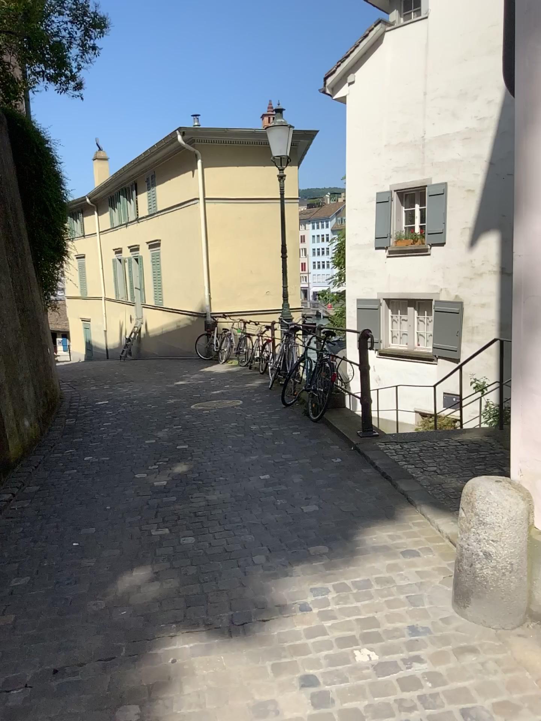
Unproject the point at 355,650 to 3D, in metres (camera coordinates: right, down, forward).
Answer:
(0.31, 1.10, 2.27)

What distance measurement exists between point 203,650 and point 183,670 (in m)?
0.13

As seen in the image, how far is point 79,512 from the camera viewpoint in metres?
4.05

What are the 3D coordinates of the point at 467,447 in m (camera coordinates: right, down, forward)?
(1.48, 0.68, 4.55)

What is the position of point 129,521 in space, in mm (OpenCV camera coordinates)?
(-899, 1030, 3811)

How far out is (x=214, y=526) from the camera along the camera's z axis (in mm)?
3605

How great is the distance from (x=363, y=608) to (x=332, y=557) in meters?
0.51

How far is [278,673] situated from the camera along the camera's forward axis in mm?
2164

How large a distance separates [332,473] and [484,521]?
220 cm

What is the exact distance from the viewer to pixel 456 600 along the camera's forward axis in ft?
8.13

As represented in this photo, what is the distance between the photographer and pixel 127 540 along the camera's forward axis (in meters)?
3.49

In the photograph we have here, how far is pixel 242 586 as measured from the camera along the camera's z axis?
2832mm

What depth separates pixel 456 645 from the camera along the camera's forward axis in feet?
7.43

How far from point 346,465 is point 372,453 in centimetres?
29

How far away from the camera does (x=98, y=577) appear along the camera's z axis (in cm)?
305

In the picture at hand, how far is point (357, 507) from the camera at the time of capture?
147 inches
